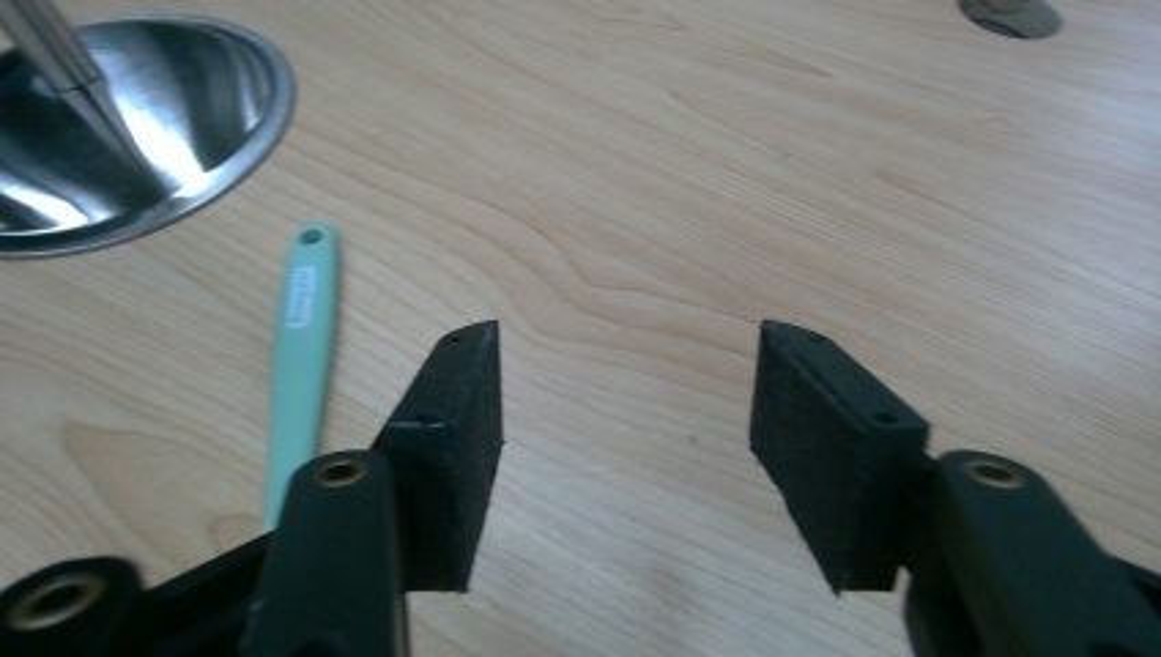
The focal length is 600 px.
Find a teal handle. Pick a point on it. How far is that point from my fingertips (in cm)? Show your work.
Where the fingertips would meet: pixel (626, 362), depth ≈ 11.2 cm
Teal handle: pixel (305, 324), depth ≈ 17.8 cm
Forward = object depth - fingertip depth = 17.8 - 11.2 = 6.6 cm
Right of the fingertips ≈ -9.1 cm
Down from the fingertips ≈ -0.8 cm
Straight-line distance = √(forward² + right² + down²) = √(6.6² + (-9.1)² + (-0.8)²) = 11.3 cm
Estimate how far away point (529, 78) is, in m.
0.260
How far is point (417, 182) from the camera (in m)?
0.224
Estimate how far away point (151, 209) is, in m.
0.209
